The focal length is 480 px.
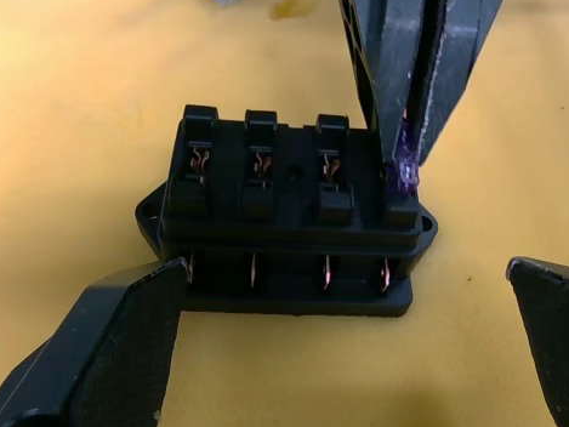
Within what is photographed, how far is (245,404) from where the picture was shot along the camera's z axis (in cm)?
10.6

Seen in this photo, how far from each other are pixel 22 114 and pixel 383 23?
0.121 metres

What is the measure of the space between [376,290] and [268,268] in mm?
27

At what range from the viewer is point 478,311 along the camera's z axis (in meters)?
0.117

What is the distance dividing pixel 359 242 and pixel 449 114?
0.034m

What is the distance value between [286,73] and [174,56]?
0.135ft

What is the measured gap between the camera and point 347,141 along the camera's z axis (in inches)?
4.48

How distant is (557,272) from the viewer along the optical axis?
0.083 meters

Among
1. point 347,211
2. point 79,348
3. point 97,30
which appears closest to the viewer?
point 79,348

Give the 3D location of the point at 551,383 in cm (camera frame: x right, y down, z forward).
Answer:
(4.8, 3.0, 8.2)

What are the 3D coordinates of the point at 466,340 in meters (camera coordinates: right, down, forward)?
(0.044, 0.031, 0.113)

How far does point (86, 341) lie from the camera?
0.211ft

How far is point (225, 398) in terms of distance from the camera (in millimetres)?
107

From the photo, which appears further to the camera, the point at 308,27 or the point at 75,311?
the point at 308,27

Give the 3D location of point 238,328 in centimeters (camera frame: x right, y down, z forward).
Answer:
(-1.1, 2.8, 11.7)

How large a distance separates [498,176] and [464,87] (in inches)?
1.96

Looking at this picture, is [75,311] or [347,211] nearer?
[75,311]

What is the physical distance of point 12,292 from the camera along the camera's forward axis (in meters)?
0.121

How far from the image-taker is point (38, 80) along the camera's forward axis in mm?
166

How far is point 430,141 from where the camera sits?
10.5cm

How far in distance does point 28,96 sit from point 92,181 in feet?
0.150

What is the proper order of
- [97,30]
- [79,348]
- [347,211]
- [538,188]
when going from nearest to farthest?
[79,348], [347,211], [538,188], [97,30]

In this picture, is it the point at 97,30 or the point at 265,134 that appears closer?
the point at 265,134
